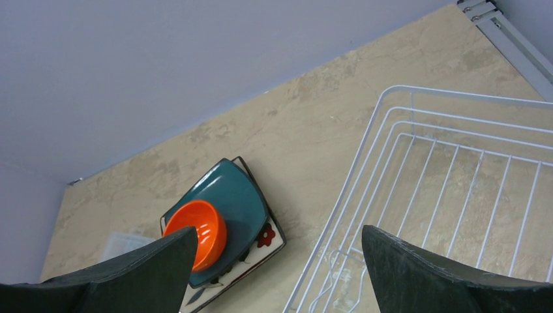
Lateral shift needed to align the end effector with the teal plate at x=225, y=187 in centimetres? Just the number. Count right as positive.
Answer: -9.6
Lateral shift needed to align the end effector with the orange bowl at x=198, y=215 in centimetres? Just the number. Use signs: + is right.
Answer: -13.1
How far in front of the end effector tip, along its axis, is the teal plate in centimetres? Just the number.
Answer: 26.5
Let me know the depth of the orange bowl. Report lengths in centimetres. Just the number.
Answer: 46.1
